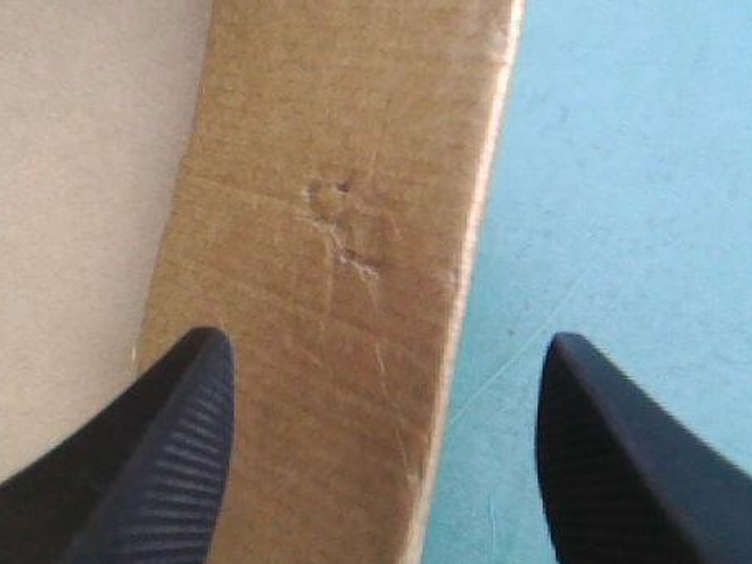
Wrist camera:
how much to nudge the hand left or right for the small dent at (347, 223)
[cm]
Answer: Left: 0.8 cm
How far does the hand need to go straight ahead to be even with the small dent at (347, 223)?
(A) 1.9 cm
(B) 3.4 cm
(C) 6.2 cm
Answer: C
